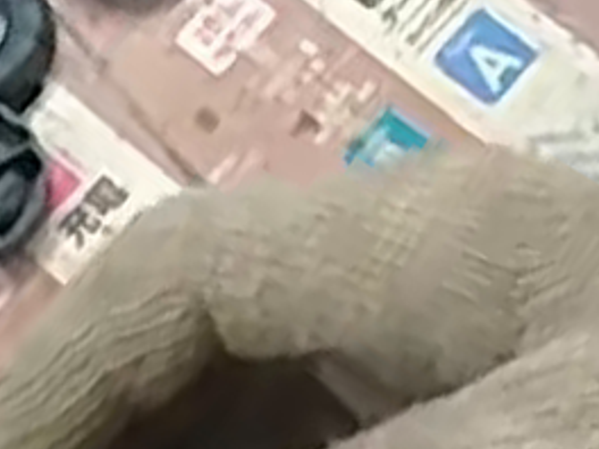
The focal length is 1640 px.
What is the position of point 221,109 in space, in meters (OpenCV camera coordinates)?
(-0.020, -0.029, 0.412)

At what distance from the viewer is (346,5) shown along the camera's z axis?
1.378 ft

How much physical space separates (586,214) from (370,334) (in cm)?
4.0

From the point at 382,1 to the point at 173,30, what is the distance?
5.4cm

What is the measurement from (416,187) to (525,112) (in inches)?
5.83

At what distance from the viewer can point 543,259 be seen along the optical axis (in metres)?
0.264

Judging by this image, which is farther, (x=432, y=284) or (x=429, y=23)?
(x=429, y=23)

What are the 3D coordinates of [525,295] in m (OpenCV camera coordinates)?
(0.036, 0.011, 0.264)

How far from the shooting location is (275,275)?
266mm

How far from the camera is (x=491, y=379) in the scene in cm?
26.0

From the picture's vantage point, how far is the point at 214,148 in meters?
0.409

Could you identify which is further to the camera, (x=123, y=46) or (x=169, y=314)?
(x=123, y=46)

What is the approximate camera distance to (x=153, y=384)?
0.893 ft

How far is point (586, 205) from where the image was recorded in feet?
0.878

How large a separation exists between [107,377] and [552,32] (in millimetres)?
192

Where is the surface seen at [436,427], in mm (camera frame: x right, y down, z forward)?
(21, 32, 259)

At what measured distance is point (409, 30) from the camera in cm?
41.9

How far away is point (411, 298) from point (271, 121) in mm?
154

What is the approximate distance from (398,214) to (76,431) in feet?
0.210

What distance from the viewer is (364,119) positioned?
413mm
